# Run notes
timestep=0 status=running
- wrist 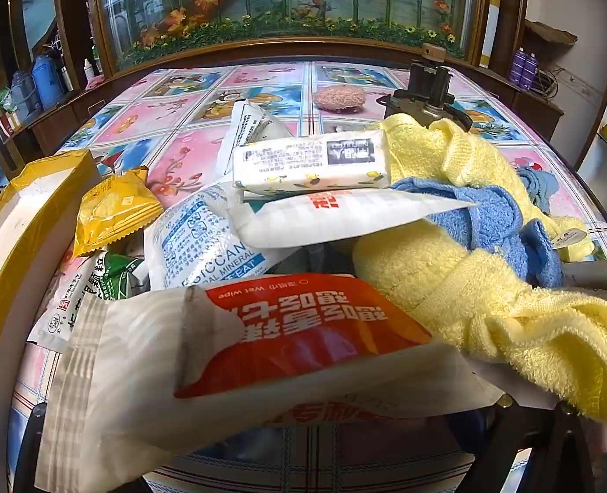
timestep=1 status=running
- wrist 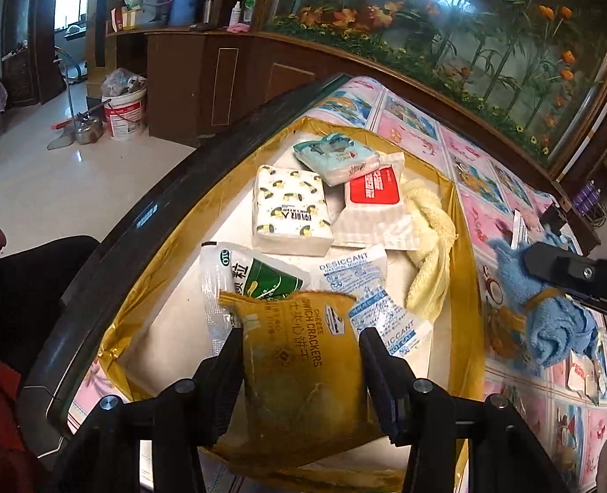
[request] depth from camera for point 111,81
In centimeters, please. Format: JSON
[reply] {"estimate_cm": 114.6}
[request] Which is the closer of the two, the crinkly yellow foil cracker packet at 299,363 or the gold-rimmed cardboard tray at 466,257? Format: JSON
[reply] {"estimate": "crinkly yellow foil cracker packet"}
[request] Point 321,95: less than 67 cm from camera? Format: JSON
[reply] {"estimate": true}
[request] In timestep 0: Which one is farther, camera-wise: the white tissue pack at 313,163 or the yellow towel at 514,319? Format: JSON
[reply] {"estimate": "white tissue pack"}
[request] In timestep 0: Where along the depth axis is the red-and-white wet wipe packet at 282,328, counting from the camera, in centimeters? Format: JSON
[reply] {"estimate_cm": 6.4}
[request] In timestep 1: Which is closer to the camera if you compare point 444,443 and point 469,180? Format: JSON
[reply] {"estimate": "point 444,443"}
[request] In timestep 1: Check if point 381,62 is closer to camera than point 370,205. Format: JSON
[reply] {"estimate": false}
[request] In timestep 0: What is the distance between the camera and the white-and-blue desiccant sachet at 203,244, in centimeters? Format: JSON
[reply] {"estimate_cm": 10.0}
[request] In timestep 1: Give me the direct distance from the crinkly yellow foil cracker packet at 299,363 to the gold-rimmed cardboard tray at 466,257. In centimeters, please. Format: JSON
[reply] {"estimate_cm": 17.0}
